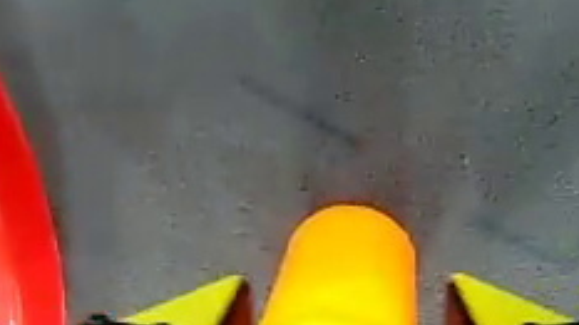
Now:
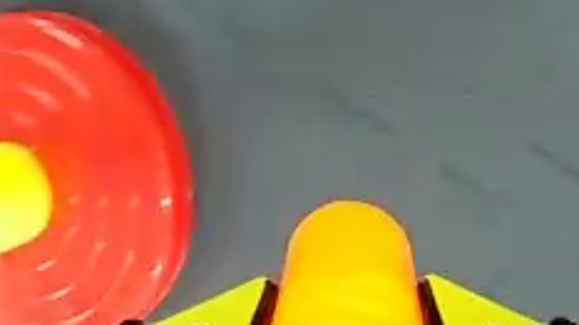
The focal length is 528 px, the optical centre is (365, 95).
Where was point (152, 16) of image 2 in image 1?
out of view
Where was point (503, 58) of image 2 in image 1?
[569, 0]
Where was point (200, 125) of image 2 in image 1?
[50, 140]
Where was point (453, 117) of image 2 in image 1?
[477, 117]
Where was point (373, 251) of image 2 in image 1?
moved
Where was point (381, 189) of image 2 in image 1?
hidden
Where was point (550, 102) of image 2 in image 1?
out of view
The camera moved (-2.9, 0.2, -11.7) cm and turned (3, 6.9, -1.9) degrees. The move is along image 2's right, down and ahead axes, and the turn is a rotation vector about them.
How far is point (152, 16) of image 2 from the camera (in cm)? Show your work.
Same point in image 1: out of view, so can't triangulate
Depth by eye ≈ 23.2 cm
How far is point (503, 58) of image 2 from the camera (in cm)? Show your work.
Same point in image 1: (569, 0)
Lens distortion: too large to triangulate
Depth by eye ≈ 24.5 cm
